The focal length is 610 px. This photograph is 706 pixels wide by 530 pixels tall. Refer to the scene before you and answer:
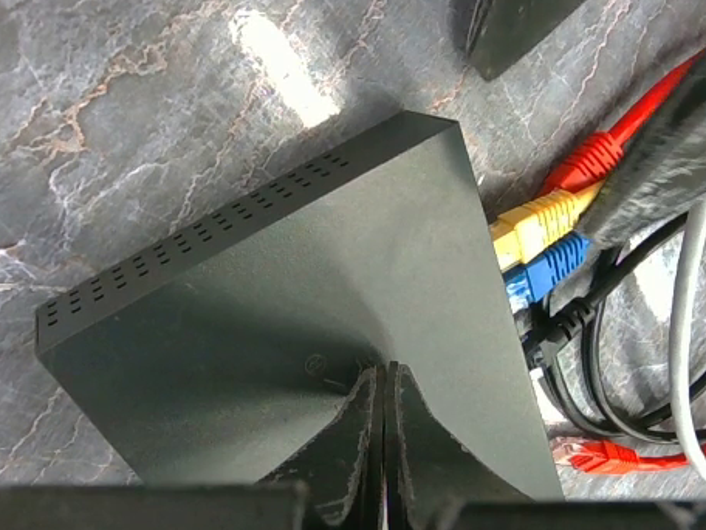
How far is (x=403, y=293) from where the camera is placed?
5.72 inches

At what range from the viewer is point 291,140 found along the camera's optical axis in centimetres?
15.0

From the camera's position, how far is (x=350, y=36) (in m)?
0.148

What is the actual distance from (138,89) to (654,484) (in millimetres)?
275

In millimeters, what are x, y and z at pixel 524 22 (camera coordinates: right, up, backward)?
(41, 58, -146)

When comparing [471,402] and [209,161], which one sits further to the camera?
[471,402]

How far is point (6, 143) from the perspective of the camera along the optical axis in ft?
0.413

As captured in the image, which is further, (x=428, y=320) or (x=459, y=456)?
(x=428, y=320)

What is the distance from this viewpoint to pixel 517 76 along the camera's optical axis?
0.171 m

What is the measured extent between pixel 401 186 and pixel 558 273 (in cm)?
6.7

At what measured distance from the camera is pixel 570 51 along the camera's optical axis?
176 millimetres

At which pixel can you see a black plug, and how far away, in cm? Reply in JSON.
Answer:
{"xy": [550, 332], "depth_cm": 18.9}

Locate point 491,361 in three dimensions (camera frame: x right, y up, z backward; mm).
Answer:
(38, -27, -165)

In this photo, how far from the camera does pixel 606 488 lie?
257 millimetres

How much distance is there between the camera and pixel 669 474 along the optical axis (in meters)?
0.278

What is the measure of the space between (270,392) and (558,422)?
13.6 centimetres

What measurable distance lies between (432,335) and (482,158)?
5.5 cm

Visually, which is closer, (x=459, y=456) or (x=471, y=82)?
(x=459, y=456)
